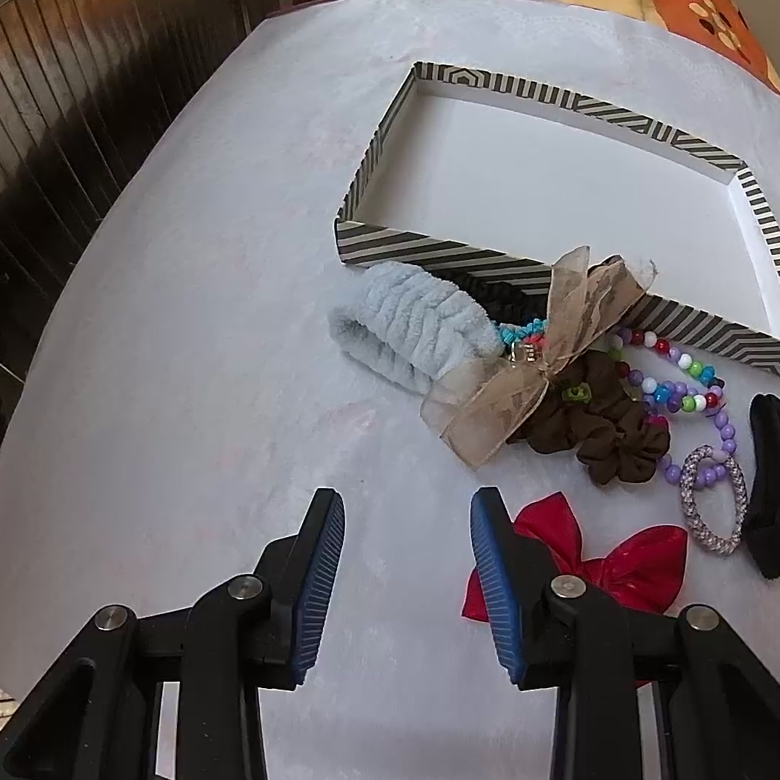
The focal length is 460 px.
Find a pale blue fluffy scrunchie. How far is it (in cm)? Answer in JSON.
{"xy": [406, 323], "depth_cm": 20.7}
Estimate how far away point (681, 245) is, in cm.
29.5
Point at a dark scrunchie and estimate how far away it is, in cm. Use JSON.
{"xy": [587, 410], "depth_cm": 21.2}
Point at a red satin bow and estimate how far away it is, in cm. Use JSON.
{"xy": [640, 573], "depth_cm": 17.4}
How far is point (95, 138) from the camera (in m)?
0.340
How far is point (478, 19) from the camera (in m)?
0.385
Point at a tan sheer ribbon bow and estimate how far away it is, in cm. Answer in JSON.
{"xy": [475, 403], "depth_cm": 19.8}
